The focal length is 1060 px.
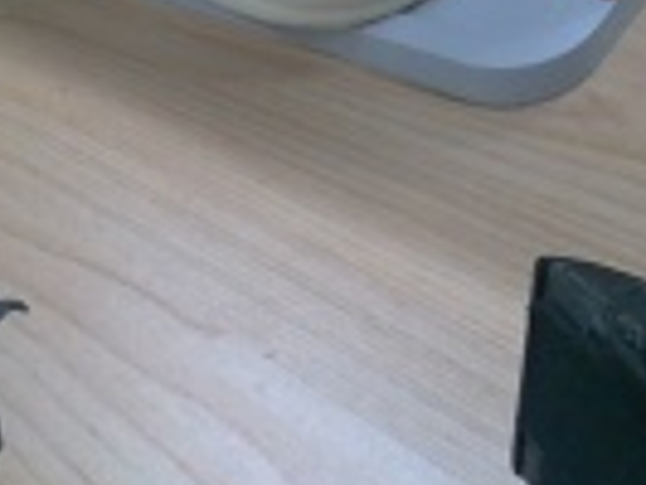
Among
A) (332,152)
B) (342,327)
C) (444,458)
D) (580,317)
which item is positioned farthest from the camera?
(332,152)

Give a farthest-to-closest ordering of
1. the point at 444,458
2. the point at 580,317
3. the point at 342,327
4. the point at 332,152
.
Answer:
the point at 332,152, the point at 342,327, the point at 444,458, the point at 580,317

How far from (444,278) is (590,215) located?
0.109 feet

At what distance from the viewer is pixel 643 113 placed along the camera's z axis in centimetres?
24.8

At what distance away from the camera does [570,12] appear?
25.3 centimetres

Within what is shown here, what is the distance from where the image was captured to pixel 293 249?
0.795ft

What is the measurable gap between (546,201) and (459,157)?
23mm

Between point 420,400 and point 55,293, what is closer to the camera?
point 420,400

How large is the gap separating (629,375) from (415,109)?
180 mm

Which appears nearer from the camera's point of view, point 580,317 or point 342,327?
point 580,317

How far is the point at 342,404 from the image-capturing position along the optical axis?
0.710ft

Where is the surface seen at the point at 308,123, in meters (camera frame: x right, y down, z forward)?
(-0.005, -0.029, 0.265)

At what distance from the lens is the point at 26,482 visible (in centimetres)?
21.7

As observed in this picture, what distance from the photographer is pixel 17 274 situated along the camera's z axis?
0.829 ft

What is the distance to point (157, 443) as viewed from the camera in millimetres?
217

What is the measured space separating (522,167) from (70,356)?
11.0cm

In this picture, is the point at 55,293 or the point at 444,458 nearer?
the point at 444,458

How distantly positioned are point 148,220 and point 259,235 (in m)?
0.03

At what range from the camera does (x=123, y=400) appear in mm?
226

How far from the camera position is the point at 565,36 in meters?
0.25

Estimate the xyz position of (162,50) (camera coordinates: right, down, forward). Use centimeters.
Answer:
(-4.5, -5.3, 29.2)

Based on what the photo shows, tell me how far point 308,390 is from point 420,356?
2.4 cm

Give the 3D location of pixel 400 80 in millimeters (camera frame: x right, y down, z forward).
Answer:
(18, -40, 268)
